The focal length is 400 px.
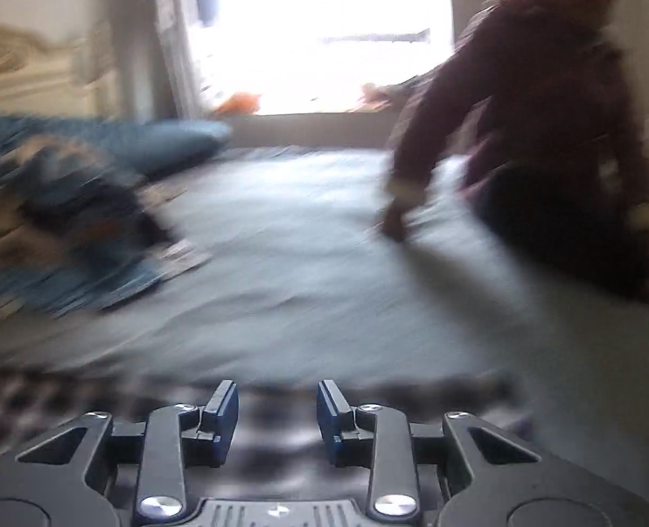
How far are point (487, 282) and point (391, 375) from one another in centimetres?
26.5

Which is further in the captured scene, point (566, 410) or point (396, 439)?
point (566, 410)

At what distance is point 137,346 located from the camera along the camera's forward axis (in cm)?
45.4

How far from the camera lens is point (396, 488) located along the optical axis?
6.4 cm

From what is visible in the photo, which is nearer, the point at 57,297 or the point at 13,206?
the point at 57,297

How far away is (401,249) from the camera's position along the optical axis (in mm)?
698

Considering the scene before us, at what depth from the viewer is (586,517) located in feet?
0.15

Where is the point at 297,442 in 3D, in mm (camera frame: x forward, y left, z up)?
(317, 21, -151)

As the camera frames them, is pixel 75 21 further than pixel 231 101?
No

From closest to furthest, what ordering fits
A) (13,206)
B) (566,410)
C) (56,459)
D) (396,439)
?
(56,459), (396,439), (566,410), (13,206)

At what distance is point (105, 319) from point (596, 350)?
67.0cm

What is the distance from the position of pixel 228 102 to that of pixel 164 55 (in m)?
0.49

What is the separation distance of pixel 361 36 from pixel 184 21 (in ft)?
3.90

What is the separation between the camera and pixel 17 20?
110.6 centimetres

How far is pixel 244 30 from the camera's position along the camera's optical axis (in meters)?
2.43

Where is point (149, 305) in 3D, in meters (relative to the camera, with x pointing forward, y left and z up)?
(0.547, 0.253, -0.059)

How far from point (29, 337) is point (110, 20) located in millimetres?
2007

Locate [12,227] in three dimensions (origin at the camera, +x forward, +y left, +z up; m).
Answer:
(0.657, 0.644, 0.089)

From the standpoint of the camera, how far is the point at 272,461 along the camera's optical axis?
0.30 metres

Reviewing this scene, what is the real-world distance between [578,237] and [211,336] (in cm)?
61.7

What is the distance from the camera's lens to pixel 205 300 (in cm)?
55.6

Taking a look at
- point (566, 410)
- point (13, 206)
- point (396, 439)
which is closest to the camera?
point (396, 439)

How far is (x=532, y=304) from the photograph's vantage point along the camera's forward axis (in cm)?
52.5
